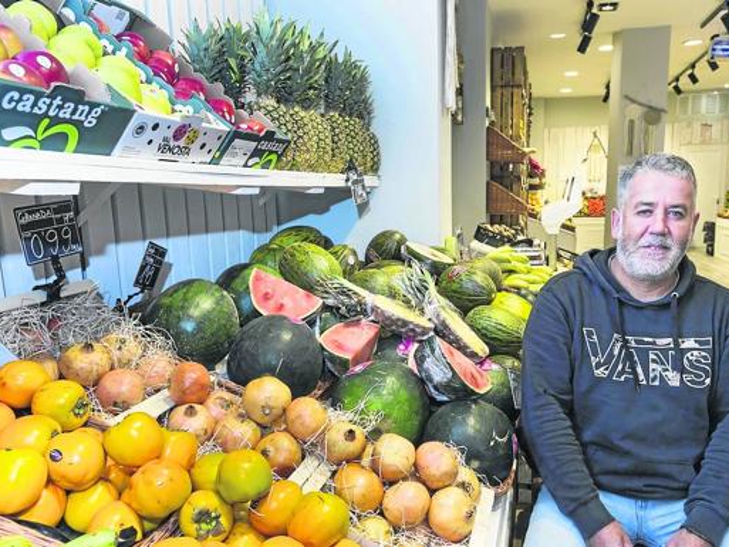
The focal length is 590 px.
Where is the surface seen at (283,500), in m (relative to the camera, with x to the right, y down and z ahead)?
(-0.15, 0.42, 1.11)

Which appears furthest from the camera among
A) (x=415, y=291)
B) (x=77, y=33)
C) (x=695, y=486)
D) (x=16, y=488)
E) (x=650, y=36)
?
(x=650, y=36)

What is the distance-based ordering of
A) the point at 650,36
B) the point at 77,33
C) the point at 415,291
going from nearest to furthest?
the point at 77,33, the point at 415,291, the point at 650,36

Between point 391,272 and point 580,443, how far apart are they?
34.9 inches

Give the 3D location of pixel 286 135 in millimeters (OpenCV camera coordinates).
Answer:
(-266, -471, 2034)

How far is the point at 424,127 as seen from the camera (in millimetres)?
3000

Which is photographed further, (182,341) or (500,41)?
(500,41)

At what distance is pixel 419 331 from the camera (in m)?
1.77

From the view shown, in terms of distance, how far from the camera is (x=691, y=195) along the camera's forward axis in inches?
61.7

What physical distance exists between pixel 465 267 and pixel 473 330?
14.0 inches

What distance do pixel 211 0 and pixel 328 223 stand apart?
1.20 meters

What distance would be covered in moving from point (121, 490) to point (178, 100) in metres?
0.92

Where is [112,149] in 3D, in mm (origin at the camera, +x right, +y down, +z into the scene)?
(-502, -247, 1210)

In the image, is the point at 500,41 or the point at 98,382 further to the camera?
the point at 500,41

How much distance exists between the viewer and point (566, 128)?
14.6 metres

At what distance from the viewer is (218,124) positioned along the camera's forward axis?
5.07 ft

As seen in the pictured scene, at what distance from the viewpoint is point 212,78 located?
2028mm

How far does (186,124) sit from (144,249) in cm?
77

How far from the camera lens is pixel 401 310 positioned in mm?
1808

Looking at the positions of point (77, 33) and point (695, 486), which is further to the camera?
point (695, 486)

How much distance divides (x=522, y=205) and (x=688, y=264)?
367cm

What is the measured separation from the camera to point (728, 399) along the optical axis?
1578 mm

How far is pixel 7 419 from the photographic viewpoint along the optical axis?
110cm
